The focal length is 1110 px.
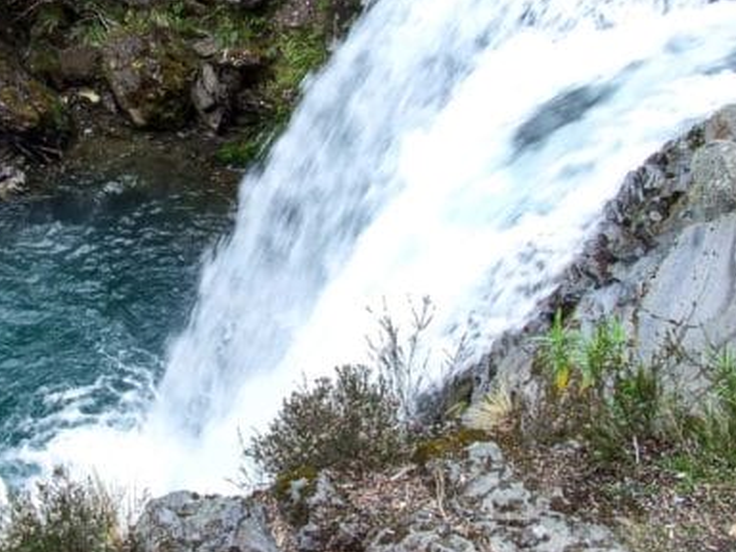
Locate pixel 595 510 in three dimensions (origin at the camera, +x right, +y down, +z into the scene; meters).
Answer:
(0.89, 0.93, 4.55)

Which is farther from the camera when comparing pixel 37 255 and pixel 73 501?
pixel 37 255

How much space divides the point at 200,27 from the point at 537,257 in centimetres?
691

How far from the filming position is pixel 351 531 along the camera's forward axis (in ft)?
15.7

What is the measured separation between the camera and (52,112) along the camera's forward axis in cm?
1129

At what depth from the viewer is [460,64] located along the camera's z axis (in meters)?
8.22

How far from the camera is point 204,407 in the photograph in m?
8.36

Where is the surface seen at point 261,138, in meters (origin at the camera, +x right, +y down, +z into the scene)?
(-1.10, -1.42, 11.34)

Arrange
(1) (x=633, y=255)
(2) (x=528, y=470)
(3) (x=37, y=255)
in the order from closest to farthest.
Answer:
(2) (x=528, y=470) < (1) (x=633, y=255) < (3) (x=37, y=255)

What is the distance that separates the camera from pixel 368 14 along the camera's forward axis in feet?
32.0

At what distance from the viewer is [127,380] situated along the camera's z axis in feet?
29.5

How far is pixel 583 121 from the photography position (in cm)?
673

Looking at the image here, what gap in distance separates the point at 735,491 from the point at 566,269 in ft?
5.58

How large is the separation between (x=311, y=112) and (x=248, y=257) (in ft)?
4.67

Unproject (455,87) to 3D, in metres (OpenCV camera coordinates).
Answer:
(0.63, -1.38, 8.13)

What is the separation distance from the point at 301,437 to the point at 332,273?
3.00 m

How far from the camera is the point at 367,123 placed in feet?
29.1

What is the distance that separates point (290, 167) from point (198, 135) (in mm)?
2461

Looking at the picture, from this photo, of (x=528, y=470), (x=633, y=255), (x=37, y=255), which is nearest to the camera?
(x=528, y=470)

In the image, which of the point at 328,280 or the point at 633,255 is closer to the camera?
the point at 633,255

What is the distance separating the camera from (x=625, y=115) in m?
6.55

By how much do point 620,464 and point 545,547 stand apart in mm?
544

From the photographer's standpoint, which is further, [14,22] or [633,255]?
[14,22]
